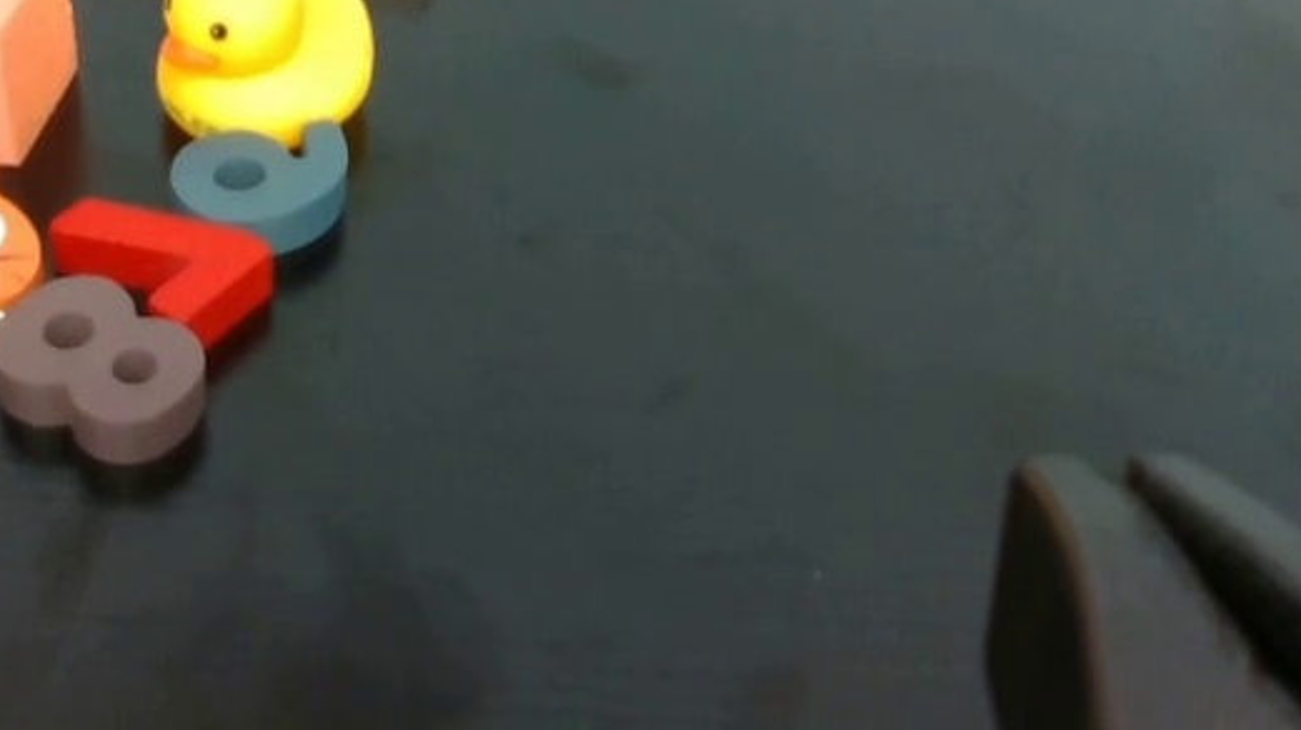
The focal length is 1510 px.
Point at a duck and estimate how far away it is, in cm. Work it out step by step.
Position in the image: (266, 43)
Edge pixels: (166, 32), (375, 58)
Apparent size = sqrt((375 - 166)^2 + (58 - 32)^2) = 211 px
Actual size ≈ 4.0 cm
Depth = focal length * actual size / apparent size = 1510 * 4.0 / 211 = 28.6 cm
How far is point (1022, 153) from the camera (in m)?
0.313
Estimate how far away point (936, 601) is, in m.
0.230
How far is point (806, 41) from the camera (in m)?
0.333
